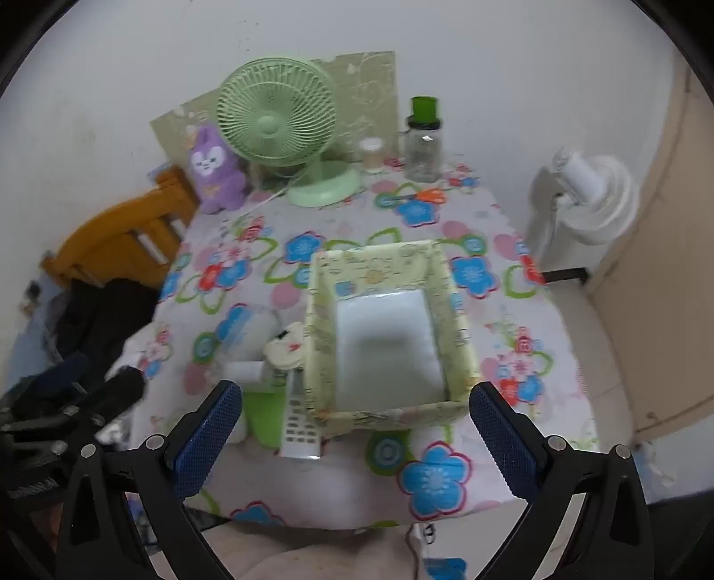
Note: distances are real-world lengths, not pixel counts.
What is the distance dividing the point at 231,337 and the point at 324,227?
268 mm

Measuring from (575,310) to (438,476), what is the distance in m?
1.319

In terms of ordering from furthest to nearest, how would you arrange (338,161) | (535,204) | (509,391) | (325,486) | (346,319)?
(535,204) → (338,161) → (346,319) → (509,391) → (325,486)

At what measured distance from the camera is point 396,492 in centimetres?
25.3

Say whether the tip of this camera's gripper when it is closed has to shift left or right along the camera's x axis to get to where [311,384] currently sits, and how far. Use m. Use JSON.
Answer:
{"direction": "left", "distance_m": 0.040}

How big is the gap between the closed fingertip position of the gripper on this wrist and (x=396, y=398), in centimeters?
20.1

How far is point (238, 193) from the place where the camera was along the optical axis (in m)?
0.567

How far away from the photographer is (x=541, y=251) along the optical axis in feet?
2.370

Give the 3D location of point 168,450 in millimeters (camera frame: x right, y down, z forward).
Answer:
(-57, 44, 61)

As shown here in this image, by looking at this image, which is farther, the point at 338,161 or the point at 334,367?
the point at 338,161

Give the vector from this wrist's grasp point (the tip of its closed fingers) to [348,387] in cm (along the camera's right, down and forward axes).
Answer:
(-0.9, 6.5, 20.0)

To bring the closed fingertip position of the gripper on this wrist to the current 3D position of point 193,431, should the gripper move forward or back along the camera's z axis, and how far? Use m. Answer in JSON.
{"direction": "back", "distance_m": 0.057}

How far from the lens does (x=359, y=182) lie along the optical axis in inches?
22.06

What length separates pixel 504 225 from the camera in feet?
1.465

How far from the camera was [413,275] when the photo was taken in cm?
35.5

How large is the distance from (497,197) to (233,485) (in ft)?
3.124

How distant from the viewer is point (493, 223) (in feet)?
1.479

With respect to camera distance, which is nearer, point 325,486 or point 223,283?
point 325,486

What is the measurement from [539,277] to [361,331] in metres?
0.304

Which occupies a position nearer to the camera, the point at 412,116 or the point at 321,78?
the point at 321,78

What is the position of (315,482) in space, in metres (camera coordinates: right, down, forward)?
(-0.046, 0.206, 0.270)

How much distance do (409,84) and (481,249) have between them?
41.1 centimetres

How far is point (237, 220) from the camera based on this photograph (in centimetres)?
56.1

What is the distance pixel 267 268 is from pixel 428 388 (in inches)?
12.87

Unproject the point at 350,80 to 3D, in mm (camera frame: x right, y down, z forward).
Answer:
(-8, -489, 448)

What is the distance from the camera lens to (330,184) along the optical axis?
0.543 metres

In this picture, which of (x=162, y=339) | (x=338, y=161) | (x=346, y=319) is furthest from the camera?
(x=338, y=161)
